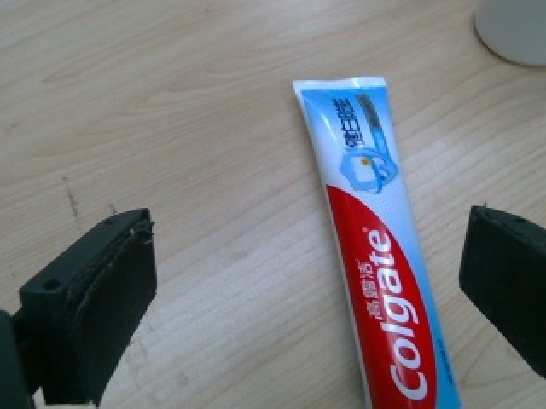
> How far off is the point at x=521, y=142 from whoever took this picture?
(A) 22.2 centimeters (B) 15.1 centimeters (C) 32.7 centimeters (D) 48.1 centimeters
(A)
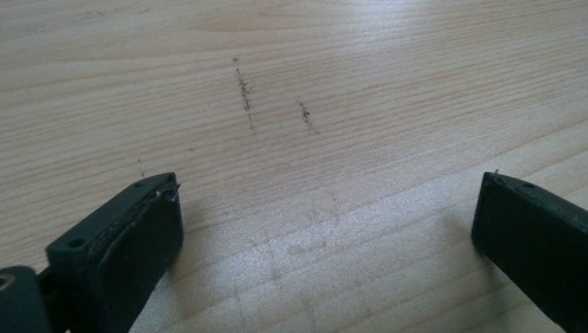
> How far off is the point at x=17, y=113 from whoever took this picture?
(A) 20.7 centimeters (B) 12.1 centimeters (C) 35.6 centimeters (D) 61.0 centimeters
(B)
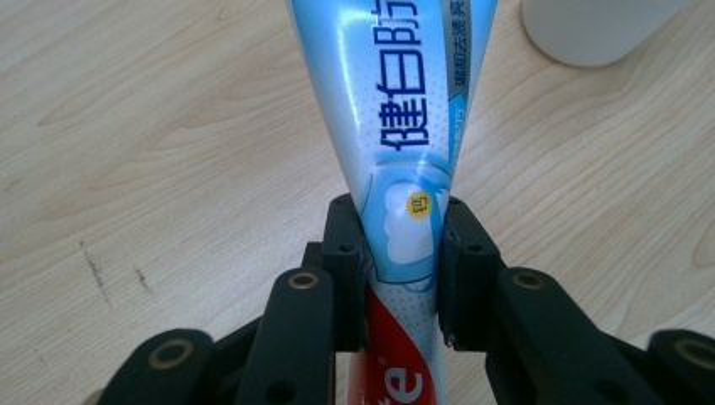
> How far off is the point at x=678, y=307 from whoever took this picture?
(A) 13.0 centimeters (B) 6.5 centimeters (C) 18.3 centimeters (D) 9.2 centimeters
(C)
